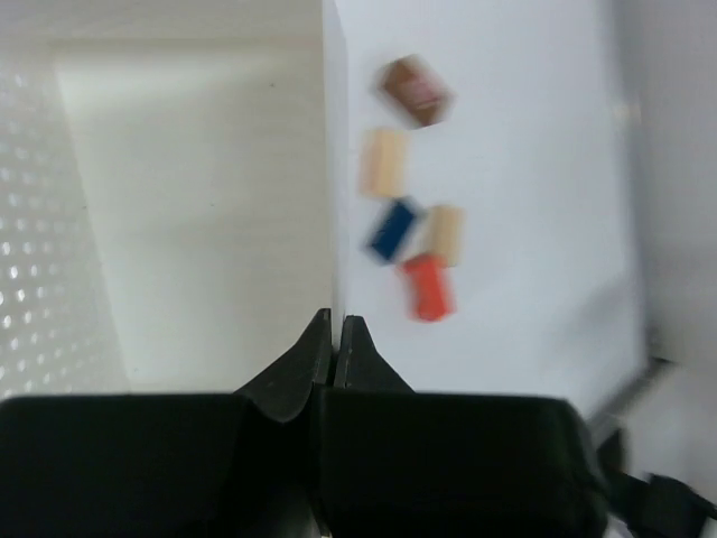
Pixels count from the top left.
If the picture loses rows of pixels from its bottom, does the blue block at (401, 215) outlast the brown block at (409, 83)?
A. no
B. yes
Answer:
A
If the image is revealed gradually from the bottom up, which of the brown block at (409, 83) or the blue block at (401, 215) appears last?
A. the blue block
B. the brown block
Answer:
B
